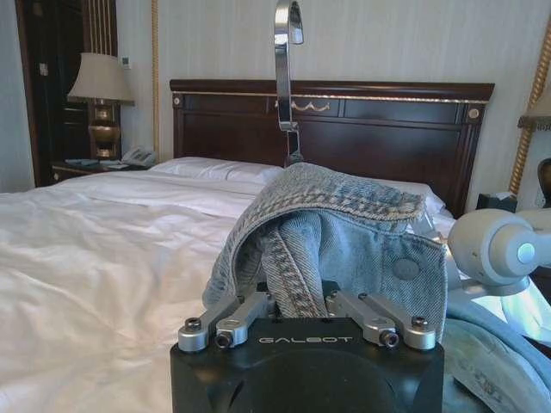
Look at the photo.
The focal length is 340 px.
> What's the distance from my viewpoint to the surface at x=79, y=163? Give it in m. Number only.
2.282
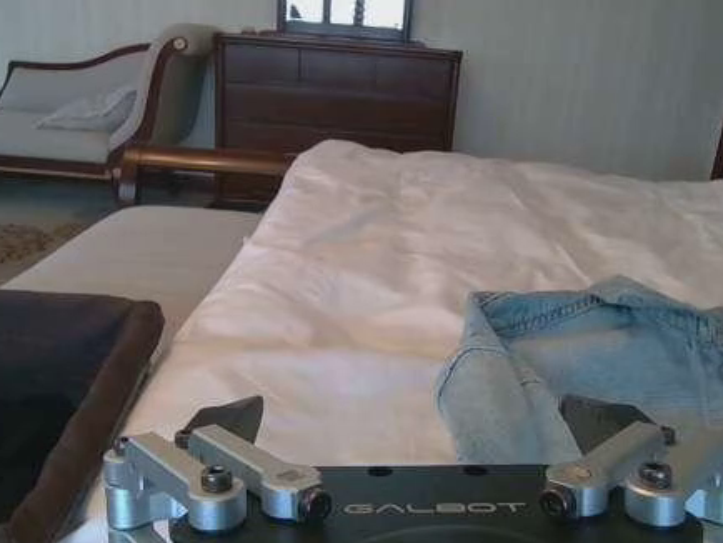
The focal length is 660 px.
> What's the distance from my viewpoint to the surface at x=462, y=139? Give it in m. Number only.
3.710
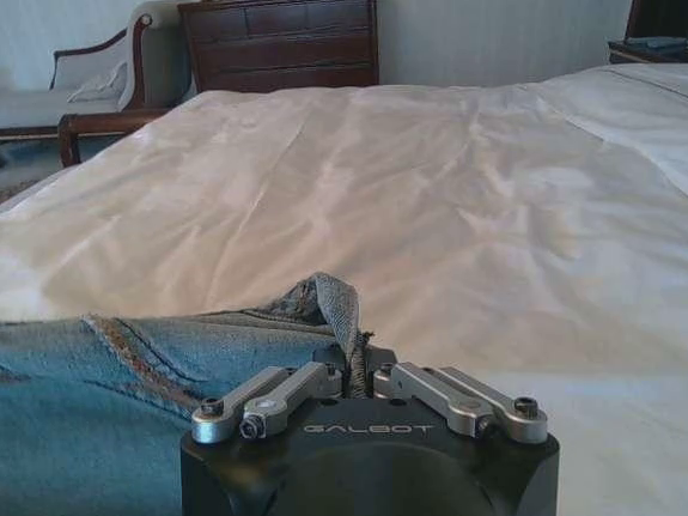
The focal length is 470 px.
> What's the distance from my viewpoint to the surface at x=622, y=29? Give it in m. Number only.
3.056
